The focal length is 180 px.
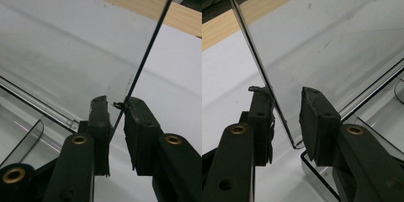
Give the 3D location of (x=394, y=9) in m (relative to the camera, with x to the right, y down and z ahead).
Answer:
(0.062, -0.063, 0.137)

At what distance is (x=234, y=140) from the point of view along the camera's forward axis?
0.213ft

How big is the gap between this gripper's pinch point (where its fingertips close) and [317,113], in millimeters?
32

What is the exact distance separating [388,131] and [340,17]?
0.402ft

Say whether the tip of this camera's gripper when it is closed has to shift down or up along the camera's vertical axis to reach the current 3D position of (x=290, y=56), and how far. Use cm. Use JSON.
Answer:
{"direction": "up", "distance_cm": 2.4}

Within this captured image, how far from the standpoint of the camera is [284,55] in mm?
88

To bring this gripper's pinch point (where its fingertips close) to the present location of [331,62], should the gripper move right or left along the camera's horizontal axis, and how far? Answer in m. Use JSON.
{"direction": "right", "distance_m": 0.024}

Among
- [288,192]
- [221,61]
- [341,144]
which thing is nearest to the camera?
[341,144]

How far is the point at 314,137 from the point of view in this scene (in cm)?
8.7

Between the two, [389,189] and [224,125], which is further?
[224,125]

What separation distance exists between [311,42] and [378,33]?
0.218 feet

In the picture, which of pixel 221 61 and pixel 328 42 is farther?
pixel 221 61

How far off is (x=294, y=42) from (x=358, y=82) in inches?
3.00

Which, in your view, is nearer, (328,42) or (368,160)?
(368,160)

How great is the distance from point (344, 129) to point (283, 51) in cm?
4.5

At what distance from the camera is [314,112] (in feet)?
0.28

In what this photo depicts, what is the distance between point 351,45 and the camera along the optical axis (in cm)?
11.9

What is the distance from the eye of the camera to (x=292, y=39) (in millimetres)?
87

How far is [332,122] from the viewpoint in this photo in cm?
8.2

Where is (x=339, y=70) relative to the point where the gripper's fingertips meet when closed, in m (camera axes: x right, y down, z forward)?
(0.031, -0.022, 0.011)

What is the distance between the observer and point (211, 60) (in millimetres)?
235

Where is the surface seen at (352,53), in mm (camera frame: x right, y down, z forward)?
(31, -31, 125)

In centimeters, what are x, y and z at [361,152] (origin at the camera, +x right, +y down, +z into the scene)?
(2.0, 1.8, 6.7)

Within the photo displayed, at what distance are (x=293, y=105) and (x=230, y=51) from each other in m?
0.19

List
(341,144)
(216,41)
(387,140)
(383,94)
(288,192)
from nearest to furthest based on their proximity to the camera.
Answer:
(341,144), (288,192), (387,140), (383,94), (216,41)

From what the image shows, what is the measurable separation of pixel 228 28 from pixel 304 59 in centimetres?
27.1

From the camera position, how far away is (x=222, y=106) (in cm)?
19.5
